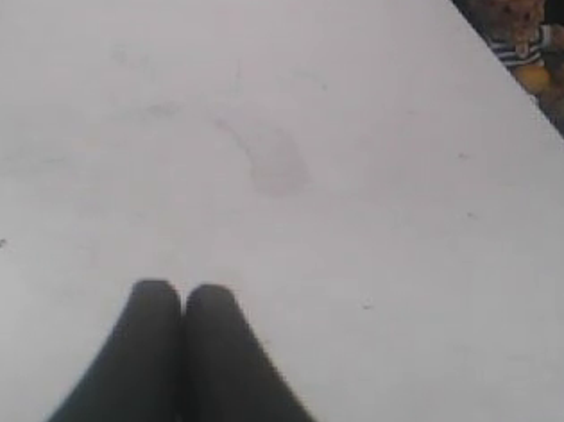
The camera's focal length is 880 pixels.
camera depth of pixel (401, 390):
29.8 centimeters
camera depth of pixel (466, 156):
39.0 centimeters
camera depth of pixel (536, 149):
39.8 centimeters
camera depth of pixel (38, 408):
27.8 centimeters
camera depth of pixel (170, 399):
9.1 centimeters
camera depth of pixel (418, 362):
30.7 centimeters
